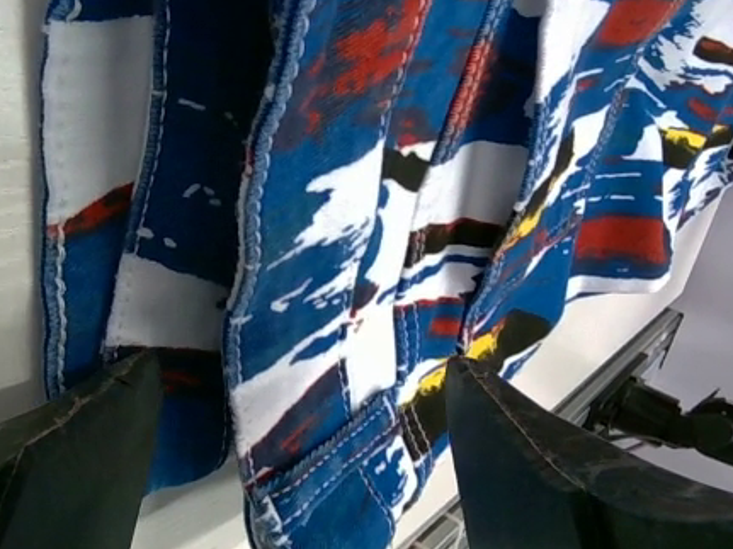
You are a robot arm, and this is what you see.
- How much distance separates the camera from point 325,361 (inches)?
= 6.7
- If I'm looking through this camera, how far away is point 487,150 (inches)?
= 8.4
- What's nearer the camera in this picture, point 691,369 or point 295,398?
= point 295,398
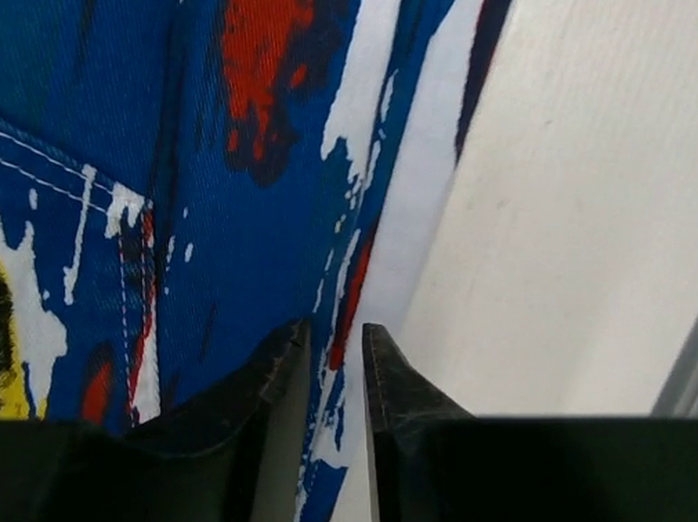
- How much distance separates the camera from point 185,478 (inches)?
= 2.0
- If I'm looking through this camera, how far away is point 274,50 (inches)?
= 5.6
